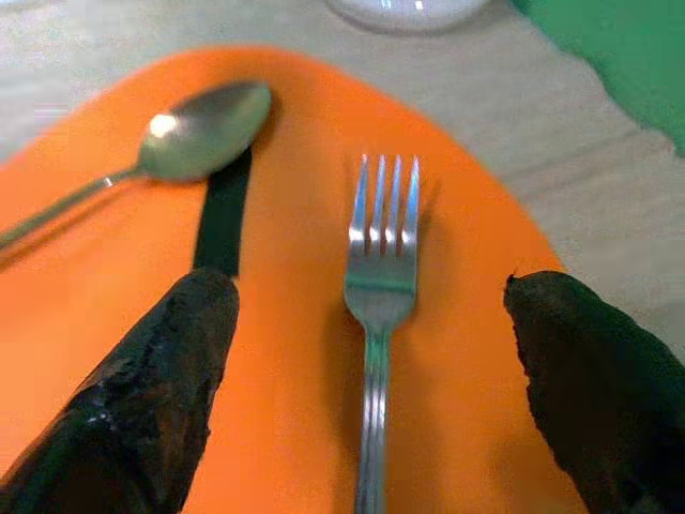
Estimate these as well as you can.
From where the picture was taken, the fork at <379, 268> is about 5.8 inches away.
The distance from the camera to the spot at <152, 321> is 2.9 inches.
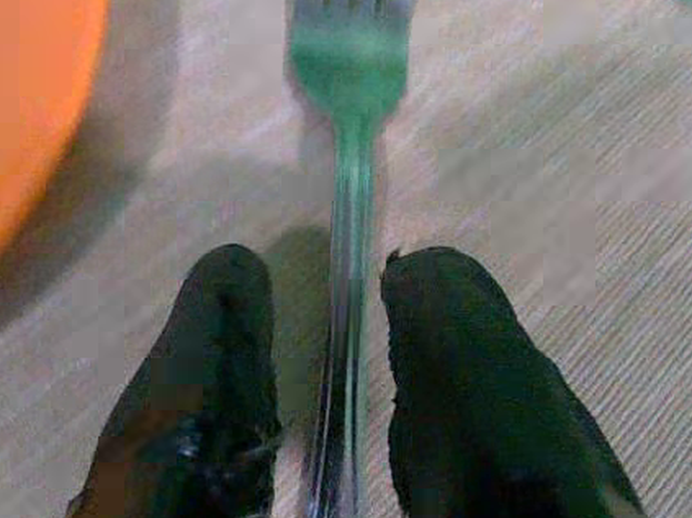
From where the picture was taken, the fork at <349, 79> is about 5.2 inches away.
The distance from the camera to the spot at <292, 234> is 4.8 inches.
